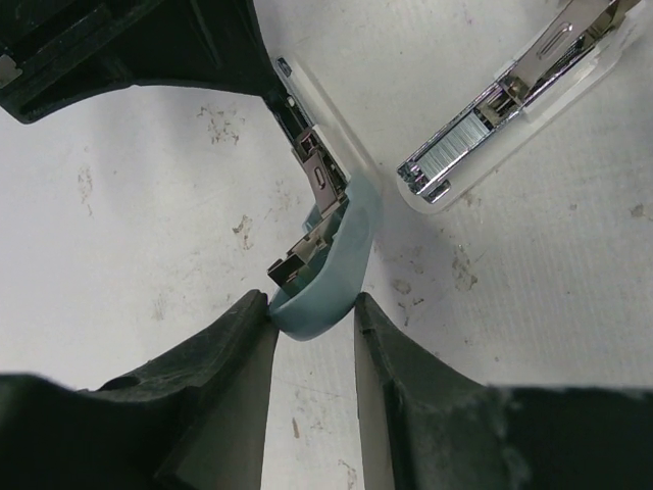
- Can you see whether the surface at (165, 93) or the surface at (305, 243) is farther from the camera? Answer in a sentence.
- In this photo, of the surface at (165, 93) and the surface at (305, 243), the more distant one is the surface at (165, 93).
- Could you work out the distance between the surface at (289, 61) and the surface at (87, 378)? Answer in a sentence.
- Going straight from the surface at (289, 61) to the surface at (87, 378) covers 0.299 m.
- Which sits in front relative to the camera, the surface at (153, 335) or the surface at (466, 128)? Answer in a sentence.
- In this photo, of the surface at (153, 335) and the surface at (466, 128), the one closer to the camera is the surface at (466, 128).
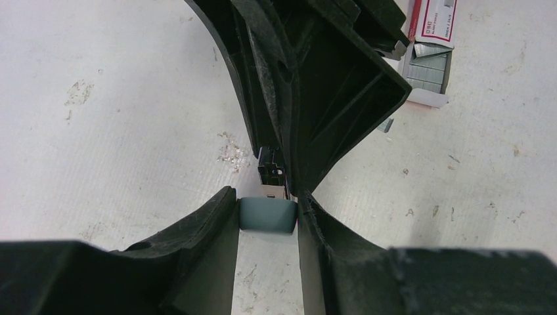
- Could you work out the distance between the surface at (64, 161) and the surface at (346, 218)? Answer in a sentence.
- Going straight from the surface at (64, 161) to the surface at (346, 218) covers 0.253 m.
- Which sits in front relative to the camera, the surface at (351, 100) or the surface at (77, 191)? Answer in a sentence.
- In this photo, of the surface at (351, 100) and the surface at (77, 191), the one closer to the camera is the surface at (351, 100).
